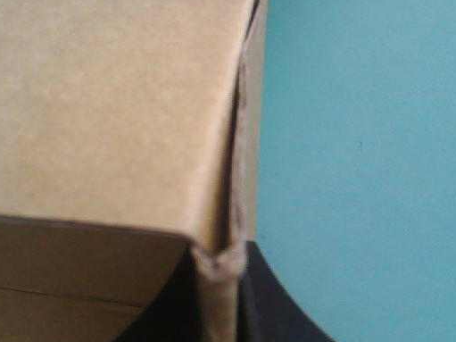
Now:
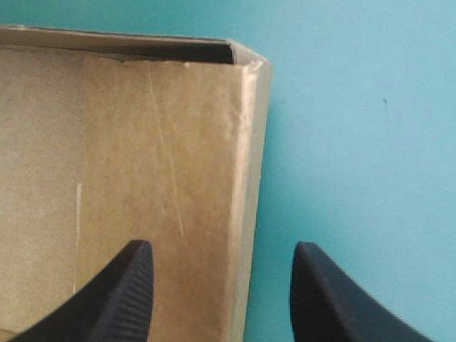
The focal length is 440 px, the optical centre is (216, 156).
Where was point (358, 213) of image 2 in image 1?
[341, 215]
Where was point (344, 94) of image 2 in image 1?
[334, 136]
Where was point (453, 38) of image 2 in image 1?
[406, 110]
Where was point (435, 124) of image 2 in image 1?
[395, 161]
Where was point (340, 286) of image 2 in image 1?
on the gripper
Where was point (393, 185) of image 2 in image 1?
[366, 197]
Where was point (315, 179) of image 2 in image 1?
[312, 188]
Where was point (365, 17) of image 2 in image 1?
[350, 91]
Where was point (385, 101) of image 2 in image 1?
[362, 143]
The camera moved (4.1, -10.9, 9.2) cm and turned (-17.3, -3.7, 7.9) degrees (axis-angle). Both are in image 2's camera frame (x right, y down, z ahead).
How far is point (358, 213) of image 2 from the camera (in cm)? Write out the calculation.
In image 1: (341, 215)
Lens distortion: small
Corrected for the turn = (341, 215) rotated by (17.3, 3.7, -7.9) degrees = (372, 61)
Disparity in y = 61 - 213 = -152 px
Pixels from centre = 61 - 156 = -95 px
Depth = (focal length * move down - pixels from centre * move ahead) / disparity = (440 * (-10.9) - (-95) * 9.2) / (-152) = (-4796 - (-874)) / (-152) = -3922 / (-152) = 25.8 cm
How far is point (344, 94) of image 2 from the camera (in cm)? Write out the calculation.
In image 1: (334, 136)
Lens distortion: small
Corrected for the turn = (334, 136) rotated by (17.3, 3.7, -7.9) degrees = (361, -25)
Disparity in y = -25 - 94 = -119 px
Pixels from centre = -25 - 156 = -181 px
Depth = (focal length * move down - pixels from centre * move ahead) / disparity = (440 * (-10.9) - (-181) * 9.2) / (-119) = (-4796 - (-1665.2)) / (-119) = -3130.8 / (-119) = 26.3 cm
